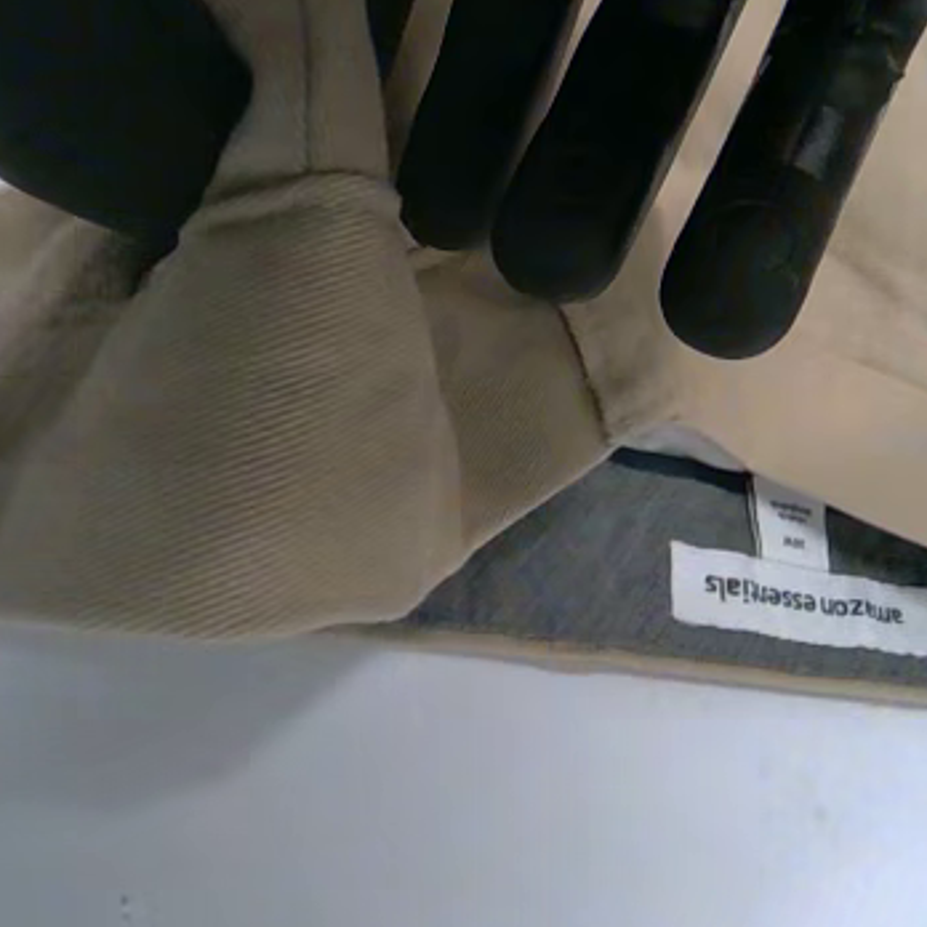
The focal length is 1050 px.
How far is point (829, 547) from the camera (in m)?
0.234
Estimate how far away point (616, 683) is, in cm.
20.2
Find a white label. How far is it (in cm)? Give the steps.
Location: (813, 595)
Edges: (803, 642), (815, 571)
Size in the image = sqrt((815 - 803)**2 + (642 - 571)**2) = 72 px
True size ~ 1.6 cm
Depth = focal length * true size / size in the image = 1050 * 1.6 / 72 = 23.3 cm
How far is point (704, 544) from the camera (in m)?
0.223
